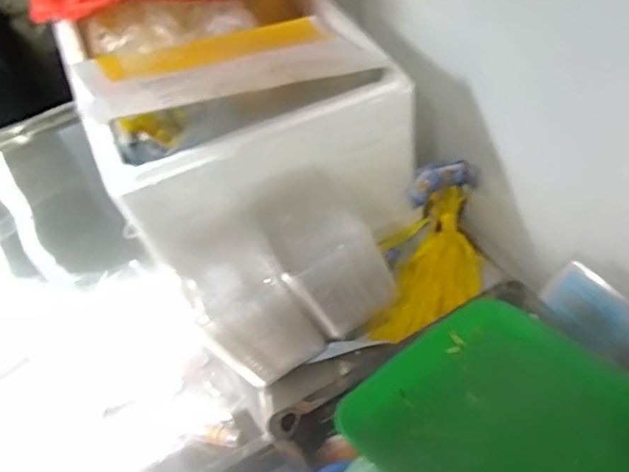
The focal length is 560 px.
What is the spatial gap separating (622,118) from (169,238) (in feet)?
2.271

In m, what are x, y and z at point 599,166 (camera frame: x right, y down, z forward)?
(0.458, -0.110, 0.869)

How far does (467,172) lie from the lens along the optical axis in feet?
3.091

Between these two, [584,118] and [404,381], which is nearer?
[404,381]

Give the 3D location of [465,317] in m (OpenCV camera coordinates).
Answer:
(0.138, 0.074, 0.488)

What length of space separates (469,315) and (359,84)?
0.440m

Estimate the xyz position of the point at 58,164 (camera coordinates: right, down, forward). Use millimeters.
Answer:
(-557, -147, 1392)

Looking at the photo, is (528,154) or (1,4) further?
(1,4)

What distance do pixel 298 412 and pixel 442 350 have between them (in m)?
0.175

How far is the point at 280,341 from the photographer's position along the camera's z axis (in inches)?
31.66

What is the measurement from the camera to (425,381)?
1.433 ft

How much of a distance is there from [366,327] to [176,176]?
0.355m

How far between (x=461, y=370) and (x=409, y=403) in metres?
0.064

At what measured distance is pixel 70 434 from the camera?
0.904m

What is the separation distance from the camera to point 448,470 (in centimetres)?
38.0

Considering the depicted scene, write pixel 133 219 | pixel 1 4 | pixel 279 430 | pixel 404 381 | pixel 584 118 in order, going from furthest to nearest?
pixel 1 4 → pixel 584 118 → pixel 133 219 → pixel 279 430 → pixel 404 381

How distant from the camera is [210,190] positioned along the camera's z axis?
0.800 meters

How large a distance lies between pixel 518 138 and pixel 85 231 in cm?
93.1

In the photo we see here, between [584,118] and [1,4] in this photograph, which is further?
[1,4]

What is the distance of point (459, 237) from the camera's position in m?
0.936

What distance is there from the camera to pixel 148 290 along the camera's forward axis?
0.966m

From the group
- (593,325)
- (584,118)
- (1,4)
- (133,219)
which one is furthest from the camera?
(1,4)

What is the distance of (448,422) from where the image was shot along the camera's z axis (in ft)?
1.358
